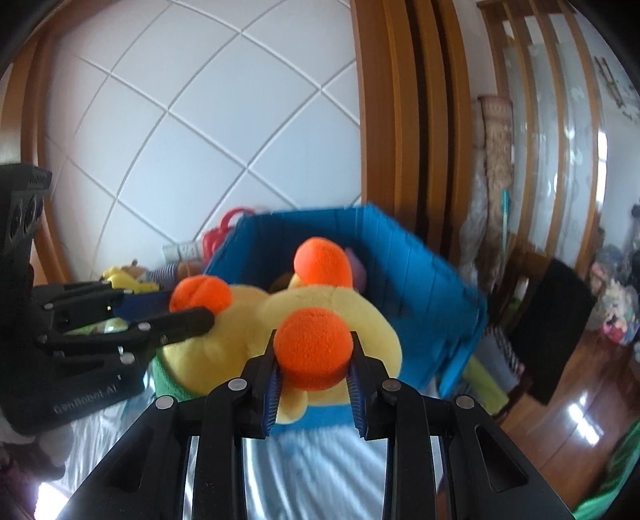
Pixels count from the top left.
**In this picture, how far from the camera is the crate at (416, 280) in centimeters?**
approx. 44.1 centimeters

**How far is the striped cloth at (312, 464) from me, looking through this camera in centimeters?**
approx. 35.2 centimeters

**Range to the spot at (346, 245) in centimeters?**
approx. 80.6 centimeters

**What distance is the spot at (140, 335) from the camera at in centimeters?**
approx. 9.5 centimeters

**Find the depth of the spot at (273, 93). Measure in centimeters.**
approx. 73.4 centimeters

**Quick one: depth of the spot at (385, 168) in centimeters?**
approx. 83.4 centimeters

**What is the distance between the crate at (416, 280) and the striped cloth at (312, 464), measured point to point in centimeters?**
approx. 40.1 centimeters

